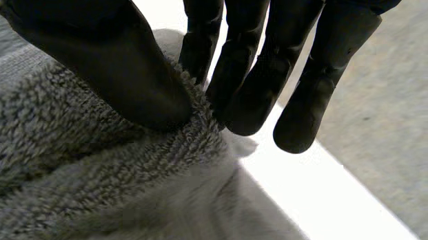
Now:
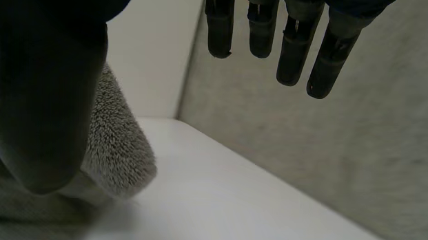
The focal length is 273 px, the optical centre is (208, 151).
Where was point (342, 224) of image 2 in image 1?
out of view
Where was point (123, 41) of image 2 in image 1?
out of view
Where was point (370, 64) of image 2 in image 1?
out of view
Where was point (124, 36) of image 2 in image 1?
out of view
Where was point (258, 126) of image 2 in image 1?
[361, 115]
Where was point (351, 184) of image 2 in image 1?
out of view
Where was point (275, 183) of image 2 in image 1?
[364, 193]
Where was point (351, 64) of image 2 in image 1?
out of view
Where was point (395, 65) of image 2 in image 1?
out of view
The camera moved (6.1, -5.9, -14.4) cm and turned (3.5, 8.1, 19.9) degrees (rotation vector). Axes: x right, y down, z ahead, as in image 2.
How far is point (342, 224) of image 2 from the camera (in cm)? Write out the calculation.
Match in image 1: out of view, so can't triangulate
Depth ≈ 55.0 cm
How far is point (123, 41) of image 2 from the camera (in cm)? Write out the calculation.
Match in image 1: out of view, so can't triangulate
Depth ≈ 76.0 cm
